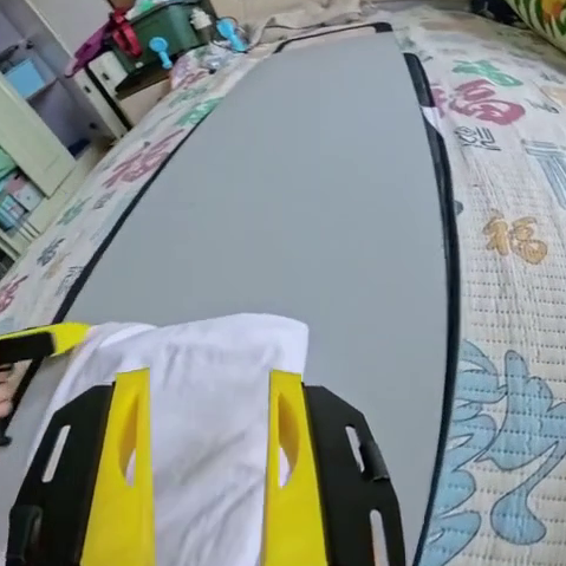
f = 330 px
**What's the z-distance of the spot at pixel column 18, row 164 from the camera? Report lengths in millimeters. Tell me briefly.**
The z-distance from the camera to the spot at pixel column 18, row 164 is 2104 mm.

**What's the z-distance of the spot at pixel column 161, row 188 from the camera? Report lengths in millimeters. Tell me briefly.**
The z-distance from the camera to the spot at pixel column 161, row 188 is 629 mm.

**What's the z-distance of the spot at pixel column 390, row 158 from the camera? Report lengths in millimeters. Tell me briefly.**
The z-distance from the camera to the spot at pixel column 390, row 158 is 459 mm.

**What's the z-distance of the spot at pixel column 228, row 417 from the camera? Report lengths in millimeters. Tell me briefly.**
The z-distance from the camera to the spot at pixel column 228, row 417 is 256 mm.

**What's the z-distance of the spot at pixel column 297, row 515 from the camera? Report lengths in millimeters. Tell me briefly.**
The z-distance from the camera to the spot at pixel column 297, row 515 is 61 mm.

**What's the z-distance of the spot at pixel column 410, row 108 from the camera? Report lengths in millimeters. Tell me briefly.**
The z-distance from the camera to the spot at pixel column 410, row 108 is 560 mm.

